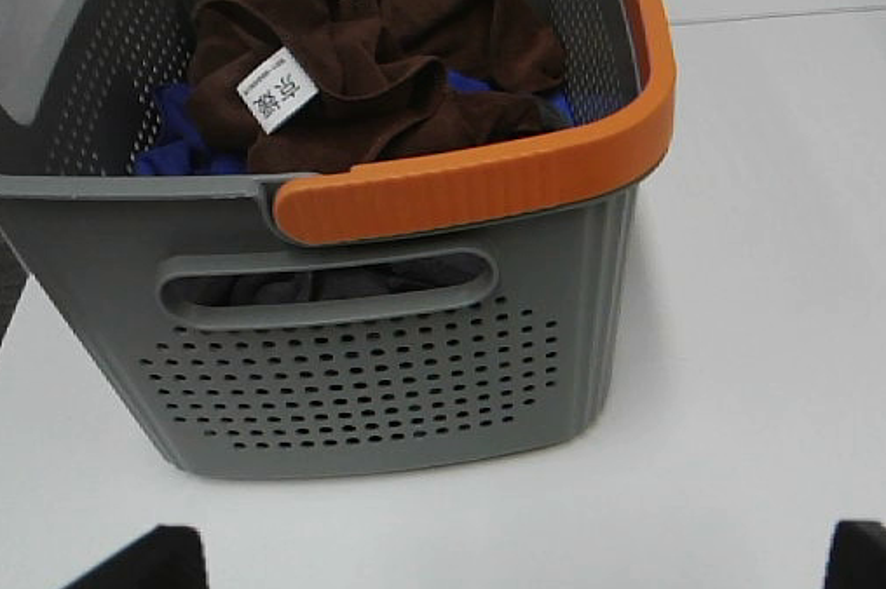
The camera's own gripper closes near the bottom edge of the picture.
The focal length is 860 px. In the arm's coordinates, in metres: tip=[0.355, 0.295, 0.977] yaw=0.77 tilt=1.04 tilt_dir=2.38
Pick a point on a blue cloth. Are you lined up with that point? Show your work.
Blue cloth: pixel (180, 131)
Where the gripper would land if lowered straight down: below the image
Error right in the image ≈ -0.192 m
Error up in the image ≈ 0.349 m
Image right, in the arm's axes = (cos(yaw), sin(yaw)) = (cos(0.77), sin(0.77)) = (0.718, 0.696)
Image up, in the arm's axes = (-sin(yaw), cos(yaw)) = (-0.696, 0.718)
Move = error right * image right + error up * image up = -0.192 * (0.718, 0.696) + 0.349 * (-0.696, 0.718) = (-0.381, 0.117) m
New position = tip + move = (0.355, 0.295) + (-0.381, 0.117) = (-0.026, 0.412) m
Distance to move = sqrt((-0.381)^2 + 0.117^2) = 0.399 m
Lined up (within 0.02 m)? 0.399 >= 0.02, so no
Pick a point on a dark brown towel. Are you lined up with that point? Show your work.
Dark brown towel: pixel (381, 68)
Where the gripper would land if lowered straight down: below the image
Error right in the image ≈ -0.072 m
Error up in the image ≈ 0.333 m
Image right, in the arm's axes = (cos(yaw), sin(yaw)) = (cos(0.77), sin(0.77)) = (0.718, 0.696)
Image up, in the arm's axes = (-sin(yaw), cos(yaw)) = (-0.696, 0.718)
Move = error right * image right + error up * image up = -0.072 * (0.718, 0.696) + 0.333 * (-0.696, 0.718) = (-0.283, 0.189) m
New position = tip + move = (0.355, 0.295) + (-0.283, 0.189) = (0.072, 0.484) m
Distance to move = sqrt((-0.283)^2 + 0.189^2) = 0.340 m
Lined up (within 0.02 m)? 0.340 >= 0.02, so no
